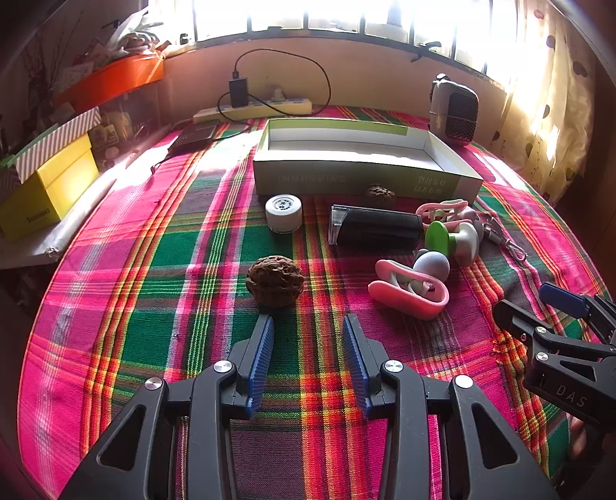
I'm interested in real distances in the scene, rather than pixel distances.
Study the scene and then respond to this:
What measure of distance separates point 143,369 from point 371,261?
0.164 metres

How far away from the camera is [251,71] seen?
437 mm

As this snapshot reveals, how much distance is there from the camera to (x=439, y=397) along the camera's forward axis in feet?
0.205

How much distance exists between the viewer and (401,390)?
0.210ft

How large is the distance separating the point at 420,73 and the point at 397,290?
66.5 cm

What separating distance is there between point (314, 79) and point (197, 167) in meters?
0.428

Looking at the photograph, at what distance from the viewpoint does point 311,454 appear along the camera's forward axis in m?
0.082

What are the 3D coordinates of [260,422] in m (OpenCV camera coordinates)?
(-0.022, 0.076, 0.092)

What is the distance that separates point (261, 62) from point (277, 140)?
0.349 metres

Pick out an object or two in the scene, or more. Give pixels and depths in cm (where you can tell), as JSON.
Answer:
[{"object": "white round jar", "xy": [284, 212], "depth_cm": 16.6}, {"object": "orange tray", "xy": [116, 79]}, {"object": "walnut", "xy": [274, 281], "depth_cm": 12.1}, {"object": "black case", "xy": [375, 228], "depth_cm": 15.2}, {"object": "open green-and-white box", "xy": [362, 179], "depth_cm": 20.2}]

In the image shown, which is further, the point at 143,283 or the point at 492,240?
the point at 492,240

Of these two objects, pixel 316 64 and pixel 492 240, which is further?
pixel 316 64

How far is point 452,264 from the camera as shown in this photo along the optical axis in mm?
161

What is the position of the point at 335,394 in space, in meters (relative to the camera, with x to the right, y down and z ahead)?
(0.014, 0.066, 0.103)

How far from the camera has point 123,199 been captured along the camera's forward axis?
22.4 centimetres

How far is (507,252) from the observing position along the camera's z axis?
0.569ft

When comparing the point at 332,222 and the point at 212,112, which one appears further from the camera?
the point at 212,112

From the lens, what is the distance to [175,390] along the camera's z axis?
0.213 ft
